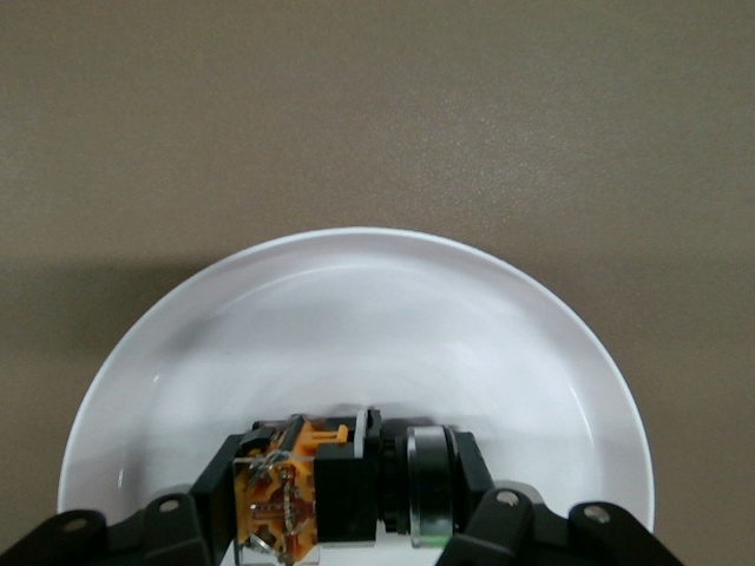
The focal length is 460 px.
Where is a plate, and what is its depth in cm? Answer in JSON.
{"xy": [339, 321], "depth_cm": 14.7}
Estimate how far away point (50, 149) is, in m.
0.14
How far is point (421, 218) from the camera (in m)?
0.15
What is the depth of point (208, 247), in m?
0.15
